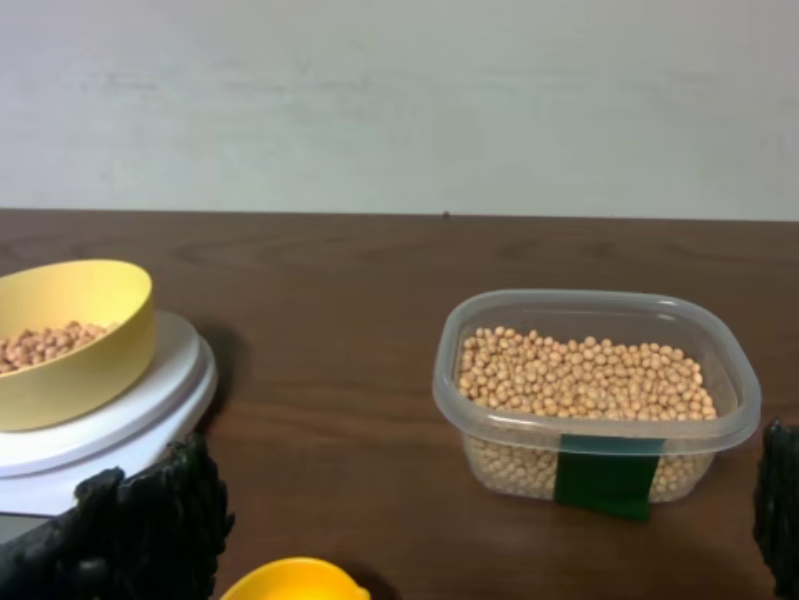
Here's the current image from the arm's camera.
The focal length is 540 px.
The yellow scoop @ column 280, row 574 is the target. How far do I shift sideways and vertically to align? Round it. Answer in a sentence.
Answer:
Translate 8 cm to the left and 12 cm down.
Tool tip moves 15 cm along its heading. Still short of the yellow scoop @ column 280, row 574 afterwards?
Answer:
No.
How far is the pale yellow bowl @ column 80, row 290 from my fingertips? Round it. Tell me briefly.
Answer:
About 35 cm from the pale yellow bowl @ column 80, row 290.
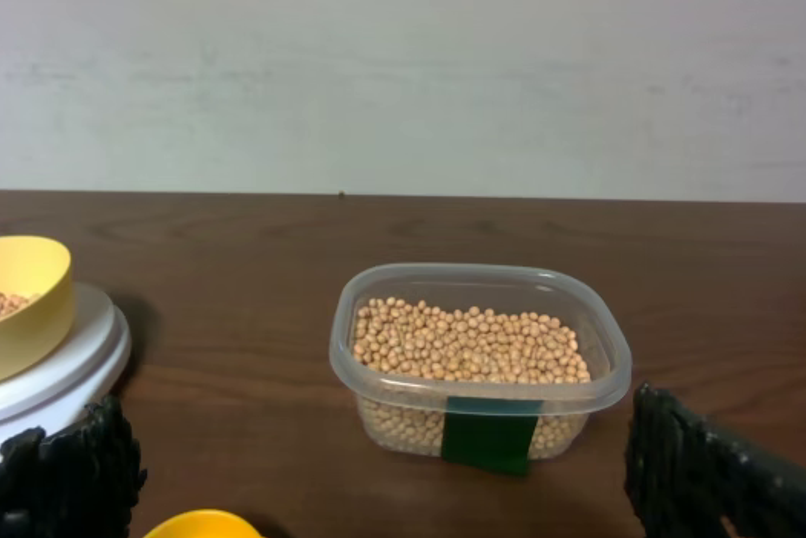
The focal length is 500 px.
Tool tip moves 11 cm along its heading. Still short of the pale yellow bowl @ column 9, row 264 afterwards?
Answer:
Yes.
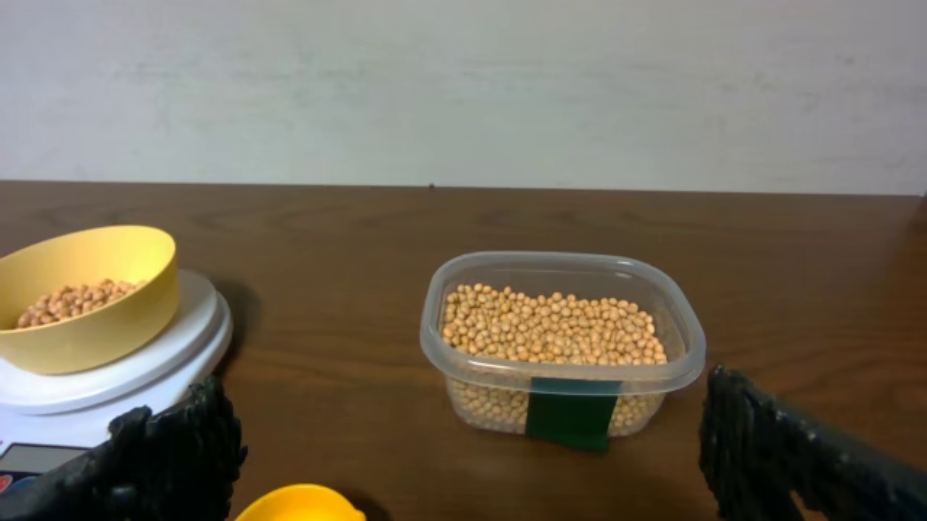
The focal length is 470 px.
Tool tip moves 23 cm along its heading. Still short of the white scale @ column 60, row 410 afterwards?
Answer:
No.
